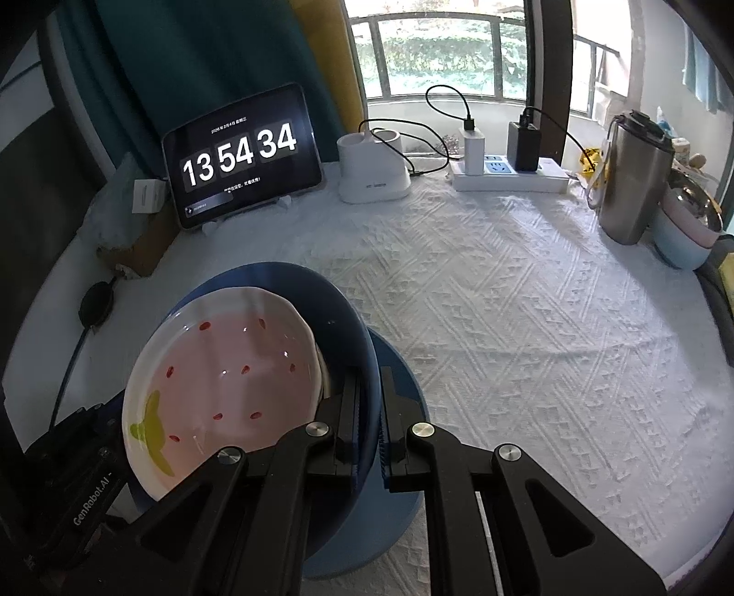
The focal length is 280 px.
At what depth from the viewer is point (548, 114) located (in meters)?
0.351

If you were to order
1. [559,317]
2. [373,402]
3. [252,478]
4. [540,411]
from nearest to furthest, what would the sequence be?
1. [252,478]
2. [373,402]
3. [540,411]
4. [559,317]

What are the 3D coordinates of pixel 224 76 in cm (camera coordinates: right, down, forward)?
(-22.4, -36.1, 30.8)

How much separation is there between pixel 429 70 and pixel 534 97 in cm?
148.1

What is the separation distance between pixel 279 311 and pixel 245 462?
84mm

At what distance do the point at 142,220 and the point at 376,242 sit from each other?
1.158 ft

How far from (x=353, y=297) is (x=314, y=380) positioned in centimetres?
17.0

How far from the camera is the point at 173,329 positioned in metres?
0.142

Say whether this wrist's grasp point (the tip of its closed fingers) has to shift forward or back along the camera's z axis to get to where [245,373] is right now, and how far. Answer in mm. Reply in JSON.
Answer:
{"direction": "forward", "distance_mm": 33}

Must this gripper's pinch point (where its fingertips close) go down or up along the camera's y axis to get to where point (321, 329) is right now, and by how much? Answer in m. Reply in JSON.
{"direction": "up", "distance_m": 0.022}

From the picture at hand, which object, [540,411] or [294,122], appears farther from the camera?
[294,122]

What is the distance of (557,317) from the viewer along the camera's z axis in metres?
0.217

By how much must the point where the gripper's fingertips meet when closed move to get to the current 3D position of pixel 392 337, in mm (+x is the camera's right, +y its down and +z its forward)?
(24, -4, 110)

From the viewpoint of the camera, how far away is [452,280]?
26.5cm

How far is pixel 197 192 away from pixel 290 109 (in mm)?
191

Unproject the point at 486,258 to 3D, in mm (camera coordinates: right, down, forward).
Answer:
(130, -43, 274)

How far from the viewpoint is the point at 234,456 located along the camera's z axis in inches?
2.51

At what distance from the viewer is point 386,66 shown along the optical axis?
52.71 inches

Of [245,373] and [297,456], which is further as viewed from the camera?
[245,373]

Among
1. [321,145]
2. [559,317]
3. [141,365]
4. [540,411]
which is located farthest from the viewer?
[321,145]

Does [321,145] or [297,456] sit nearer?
[297,456]

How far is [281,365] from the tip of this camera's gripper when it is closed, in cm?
5.5

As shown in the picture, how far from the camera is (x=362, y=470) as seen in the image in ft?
0.267

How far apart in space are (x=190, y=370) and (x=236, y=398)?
3.4cm

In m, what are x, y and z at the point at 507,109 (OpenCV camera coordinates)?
(0.950, -1.254, 1.370)

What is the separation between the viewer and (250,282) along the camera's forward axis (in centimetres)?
15.7

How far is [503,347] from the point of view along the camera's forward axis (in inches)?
8.39
